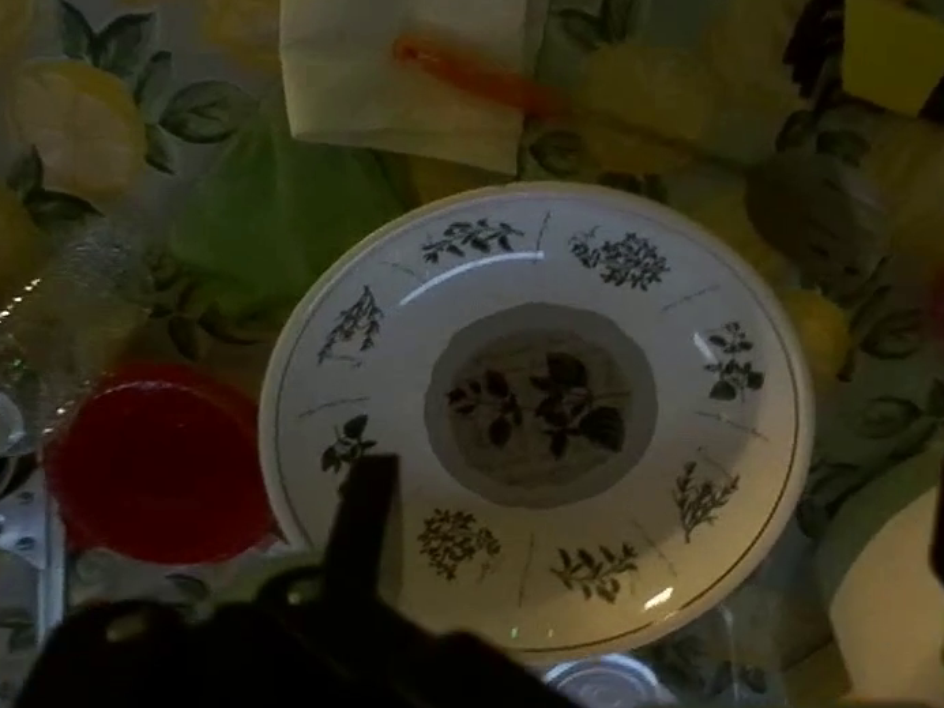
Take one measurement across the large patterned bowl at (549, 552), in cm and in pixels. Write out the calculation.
Physical size ≈ 32.4 cm
Opposite edges: (321, 278), (769, 553)
Size in the image = √((769 − 321)² + (553 − 278)²) = 526 px
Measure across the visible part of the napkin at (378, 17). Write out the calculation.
Physical size ≈ 13.6 cm
Opposite edges: (281, 15), (536, 22)
Size in the image = √((536 − 281)² + (22 − 15)²) = 255 px
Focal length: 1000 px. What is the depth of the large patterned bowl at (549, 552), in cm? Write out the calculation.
Depth = focal length × physical size ÷ size in the image = 1000 × 32.4 ÷ 526 = 61.6 cm
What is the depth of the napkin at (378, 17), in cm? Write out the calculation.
Depth = focal length × physical size ÷ size in the image = 1000 × 13.6 ÷ 255 = 53.3 cm
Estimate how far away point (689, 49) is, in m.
0.552
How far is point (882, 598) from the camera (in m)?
0.597
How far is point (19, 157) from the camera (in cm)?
58.4
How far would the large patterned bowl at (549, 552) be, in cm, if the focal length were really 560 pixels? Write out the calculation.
Depth = focal length × physical size ÷ size in the image = 560 × 32.4 ÷ 526 = 34.5 cm
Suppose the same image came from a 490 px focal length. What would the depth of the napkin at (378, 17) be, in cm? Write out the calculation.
Depth = focal length × physical size ÷ size in the image = 490 × 13.6 ÷ 255 = 26.1 cm
